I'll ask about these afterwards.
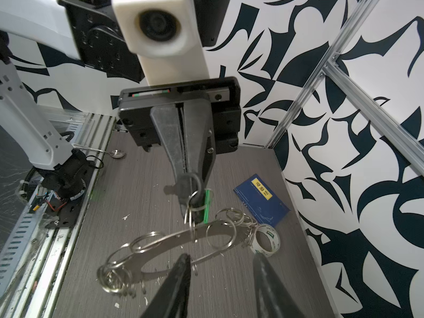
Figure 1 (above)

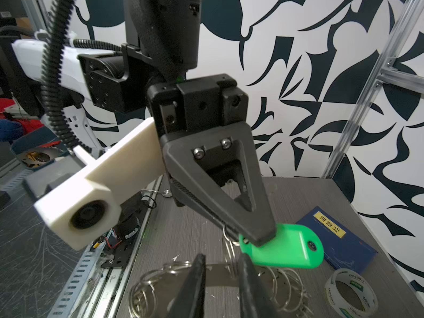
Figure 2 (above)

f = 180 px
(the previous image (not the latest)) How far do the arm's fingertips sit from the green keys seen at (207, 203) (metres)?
roughly 0.041 m
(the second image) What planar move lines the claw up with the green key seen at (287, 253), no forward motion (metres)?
right 0.036 m / up 0.001 m
